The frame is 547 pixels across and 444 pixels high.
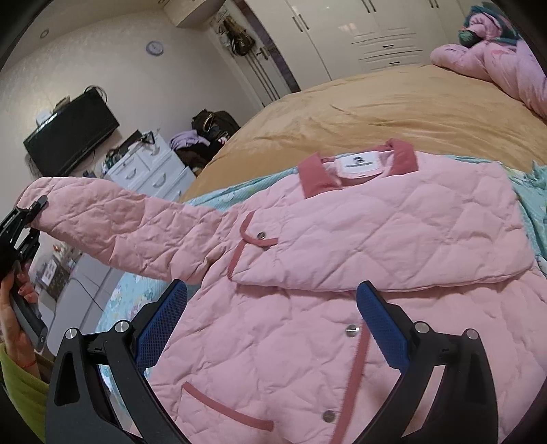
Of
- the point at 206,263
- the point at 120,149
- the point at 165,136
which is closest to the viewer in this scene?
the point at 206,263

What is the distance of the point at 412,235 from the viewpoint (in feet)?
0.625

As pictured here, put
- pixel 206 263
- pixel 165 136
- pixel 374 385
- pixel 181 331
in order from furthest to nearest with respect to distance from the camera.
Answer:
pixel 165 136 → pixel 206 263 → pixel 181 331 → pixel 374 385

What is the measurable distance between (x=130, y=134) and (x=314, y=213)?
190.9cm

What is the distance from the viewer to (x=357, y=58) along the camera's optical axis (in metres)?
1.581

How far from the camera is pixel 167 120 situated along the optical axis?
1.755m

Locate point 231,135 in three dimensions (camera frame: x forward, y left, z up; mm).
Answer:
(1955, 411, 900)

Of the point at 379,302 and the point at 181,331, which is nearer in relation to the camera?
the point at 379,302

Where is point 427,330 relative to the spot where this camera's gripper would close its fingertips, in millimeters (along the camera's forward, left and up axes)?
(-71, -60, -5)

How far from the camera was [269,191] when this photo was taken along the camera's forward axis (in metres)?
0.442

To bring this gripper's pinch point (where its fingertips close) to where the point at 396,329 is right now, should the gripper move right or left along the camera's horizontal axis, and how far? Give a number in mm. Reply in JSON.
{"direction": "right", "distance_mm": 48}

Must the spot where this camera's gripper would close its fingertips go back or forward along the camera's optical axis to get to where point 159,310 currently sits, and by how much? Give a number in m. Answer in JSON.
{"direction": "back", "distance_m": 0.049}

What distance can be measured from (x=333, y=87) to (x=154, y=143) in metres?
1.323

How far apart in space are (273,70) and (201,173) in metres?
2.200

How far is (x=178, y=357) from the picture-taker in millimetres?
242

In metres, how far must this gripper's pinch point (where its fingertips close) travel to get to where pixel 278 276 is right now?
0.132

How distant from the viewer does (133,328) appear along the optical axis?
64 millimetres

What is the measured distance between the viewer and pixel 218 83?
92.38 inches

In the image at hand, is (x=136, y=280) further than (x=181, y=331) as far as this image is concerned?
Yes

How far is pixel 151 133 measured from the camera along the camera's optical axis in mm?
1275

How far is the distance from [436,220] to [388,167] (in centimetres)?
17.0

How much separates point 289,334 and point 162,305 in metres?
0.180

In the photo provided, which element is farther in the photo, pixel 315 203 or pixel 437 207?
pixel 315 203

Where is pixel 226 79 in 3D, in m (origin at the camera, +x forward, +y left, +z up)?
(2.466, 0.672, 2.114)

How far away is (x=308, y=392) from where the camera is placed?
159mm

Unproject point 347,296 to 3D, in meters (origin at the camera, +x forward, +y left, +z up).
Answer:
(0.225, -0.088, -0.085)

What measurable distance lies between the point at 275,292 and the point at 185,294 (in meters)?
0.187
